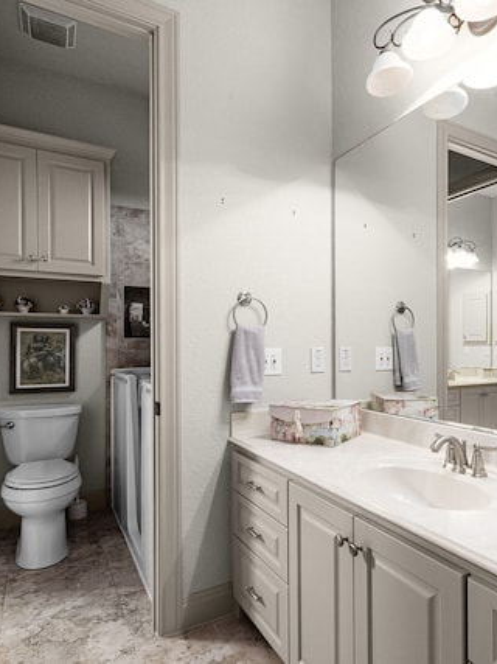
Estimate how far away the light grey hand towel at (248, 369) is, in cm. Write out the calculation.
Endpoints: (249, 327), (245, 404)
True size ≈ 30.7 cm
Size in pixels = sqrt((249 - 245)^2 + (404 - 327)^2) = 77 px
Focal length ≈ 470 px
Distance from the camera = focal length * true size / size in pixels = 470 * 30.7 / 77 = 187.4 cm
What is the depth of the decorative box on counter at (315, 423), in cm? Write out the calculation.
Endpoints: (269, 423), (361, 423)
True size ≈ 34.8 cm
Size in pixels = 361 - 269 = 92 px
Distance from the camera = focal length * true size / size in pixels = 470 * 34.8 / 92 = 177.8 cm
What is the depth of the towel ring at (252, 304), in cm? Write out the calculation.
Endpoints: (230, 312), (269, 312)
True size ≈ 15.8 cm
Size in pixels = 269 - 230 = 39 px
Distance from the camera = focal length * true size / size in pixels = 470 * 15.8 / 39 = 190.4 cm
